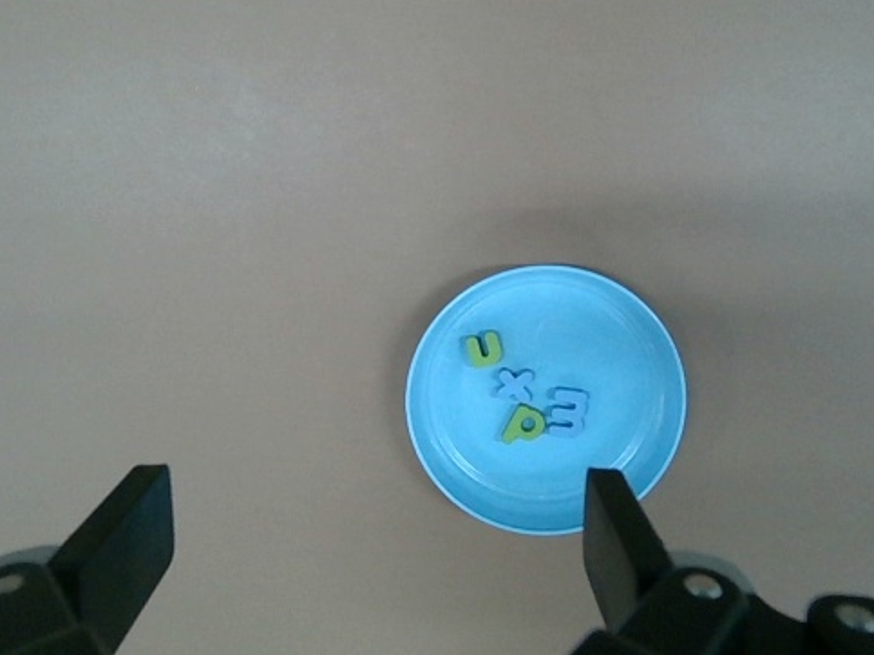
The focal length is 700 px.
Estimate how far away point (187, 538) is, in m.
0.550
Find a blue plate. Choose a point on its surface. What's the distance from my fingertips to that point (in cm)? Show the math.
Where the fingertips would meet: at (378, 508), depth ≈ 16.4 cm
Blue plate: at (547, 375), depth ≈ 52.3 cm
Forward = object depth - fingertip depth = 52.3 - 16.4 = 35.9 cm
Right of the fingertips ≈ 10.4 cm
Down from the fingertips ≈ 3.6 cm
Straight-line distance = √(forward² + right² + down²) = √(35.9² + 10.4² + 3.6²) = 37.5 cm
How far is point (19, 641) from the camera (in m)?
0.088
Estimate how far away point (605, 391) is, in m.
0.522
